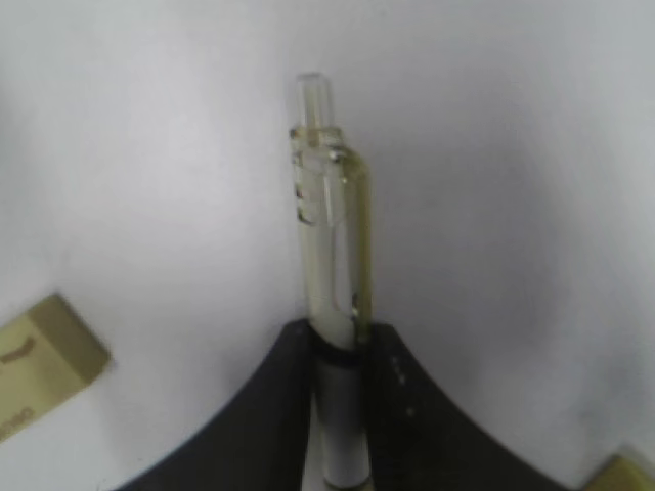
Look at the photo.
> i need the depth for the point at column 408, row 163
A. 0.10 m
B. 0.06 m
A. 0.10 m
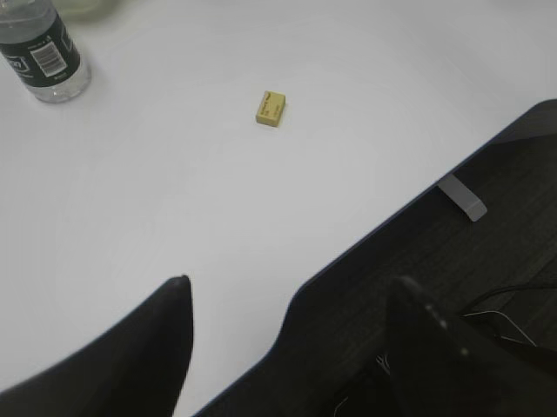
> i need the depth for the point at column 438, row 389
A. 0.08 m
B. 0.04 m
A. 0.08 m
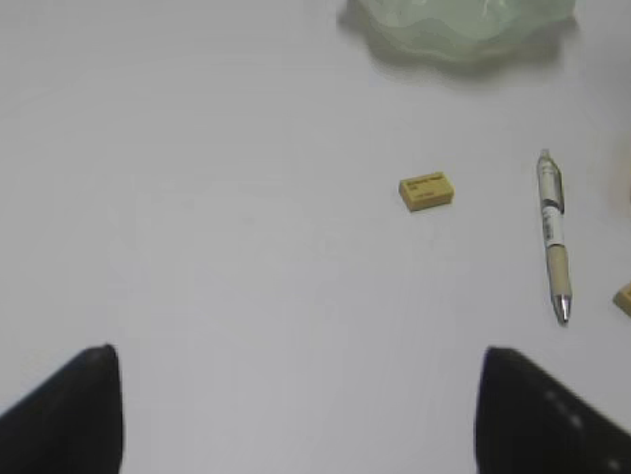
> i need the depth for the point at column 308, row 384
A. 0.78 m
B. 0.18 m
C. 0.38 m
C. 0.38 m
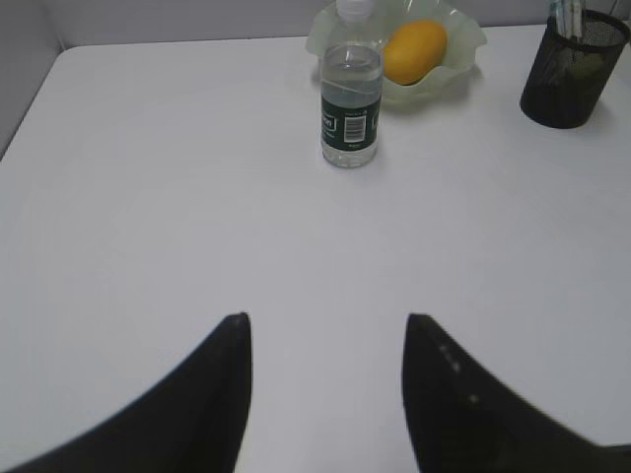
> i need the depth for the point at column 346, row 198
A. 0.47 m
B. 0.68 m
A. 0.47 m
